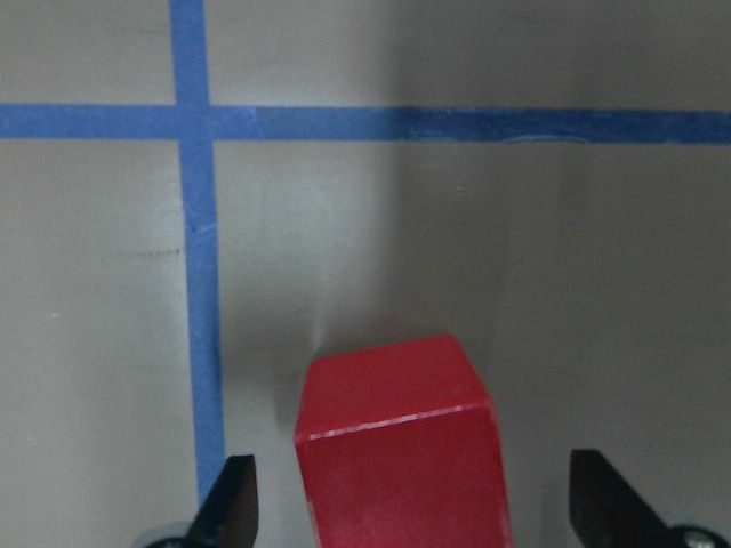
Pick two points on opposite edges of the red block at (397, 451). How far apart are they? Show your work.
True span ≈ 4.9 cm
Endpoints: (300, 465), (498, 438)
Span in the image = √((498 - 300)² + (465 - 438)²) = 200 px
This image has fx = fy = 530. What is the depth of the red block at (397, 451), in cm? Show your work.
Distance from the camera = focal length · true span / span in the image = 530 · 4.9 / 200 = 13.0 cm
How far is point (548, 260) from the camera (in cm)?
17.1
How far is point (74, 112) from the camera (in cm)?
15.5
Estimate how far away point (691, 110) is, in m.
0.16
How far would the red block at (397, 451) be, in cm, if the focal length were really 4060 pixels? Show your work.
Distance from the camera = focal length · true span / span in the image = 4060 · 4.9 / 200 = 99.5 cm
